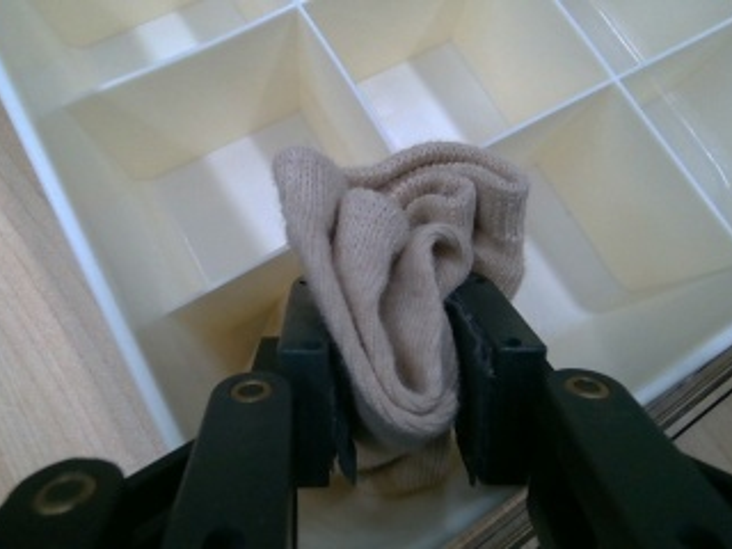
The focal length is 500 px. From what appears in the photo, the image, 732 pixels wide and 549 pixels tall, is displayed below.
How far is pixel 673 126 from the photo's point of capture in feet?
0.610

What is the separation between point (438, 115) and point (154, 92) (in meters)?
0.096

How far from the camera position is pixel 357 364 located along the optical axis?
0.074 meters

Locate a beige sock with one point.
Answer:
(403, 264)

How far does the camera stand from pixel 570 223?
6.82 inches

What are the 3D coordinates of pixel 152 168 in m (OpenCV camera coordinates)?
(-0.068, -0.034, 0.155)

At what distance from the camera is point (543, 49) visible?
15.2cm

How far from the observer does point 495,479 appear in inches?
2.87

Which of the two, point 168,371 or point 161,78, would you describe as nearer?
point 168,371

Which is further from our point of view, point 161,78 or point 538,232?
point 538,232

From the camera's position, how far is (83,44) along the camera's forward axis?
16.8 cm

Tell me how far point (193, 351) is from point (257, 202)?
6.2 centimetres

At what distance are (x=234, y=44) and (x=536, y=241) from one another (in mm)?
112

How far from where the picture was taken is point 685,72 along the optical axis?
168mm

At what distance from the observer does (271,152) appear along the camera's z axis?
0.168 m

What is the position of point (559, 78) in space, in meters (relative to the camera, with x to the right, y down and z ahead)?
(0.059, -0.059, 0.153)

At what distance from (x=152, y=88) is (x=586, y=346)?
0.492ft

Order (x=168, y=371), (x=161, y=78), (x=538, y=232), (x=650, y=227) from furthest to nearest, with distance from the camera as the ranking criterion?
1. (x=538, y=232)
2. (x=650, y=227)
3. (x=161, y=78)
4. (x=168, y=371)
